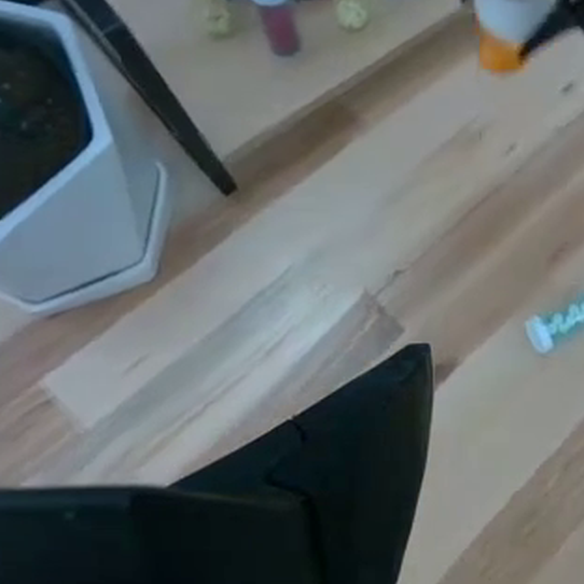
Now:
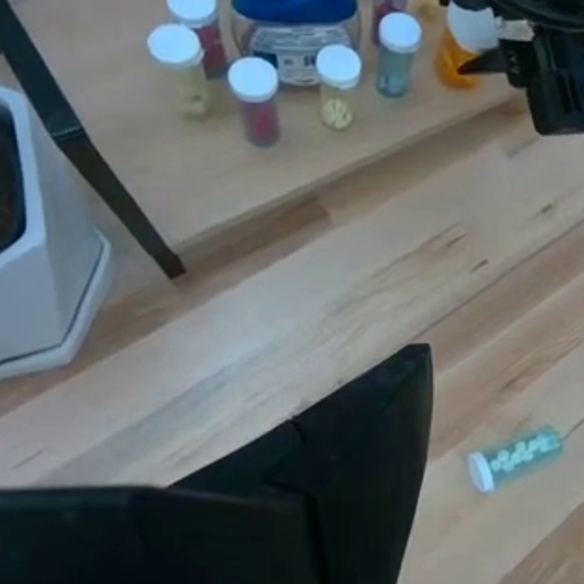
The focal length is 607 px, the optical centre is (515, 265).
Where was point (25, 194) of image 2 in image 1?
[86, 105]
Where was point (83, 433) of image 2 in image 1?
[175, 339]
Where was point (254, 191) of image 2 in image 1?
[287, 98]
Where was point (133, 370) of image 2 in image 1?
[208, 280]
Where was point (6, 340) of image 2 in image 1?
[95, 255]
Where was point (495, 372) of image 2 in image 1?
[539, 245]
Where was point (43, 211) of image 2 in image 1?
[105, 117]
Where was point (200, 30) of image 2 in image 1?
out of view
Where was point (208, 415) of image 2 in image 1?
[281, 312]
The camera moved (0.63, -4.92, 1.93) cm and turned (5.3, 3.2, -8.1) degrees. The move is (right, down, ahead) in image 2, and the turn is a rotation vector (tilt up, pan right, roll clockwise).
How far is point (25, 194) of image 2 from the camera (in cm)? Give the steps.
Match in image 1: (86, 105)
Lens distortion: too large to triangulate
Depth: about 26.6 cm
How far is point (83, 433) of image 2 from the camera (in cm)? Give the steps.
Match in image 1: (175, 339)
Lens distortion: too large to triangulate
Depth: about 35.6 cm
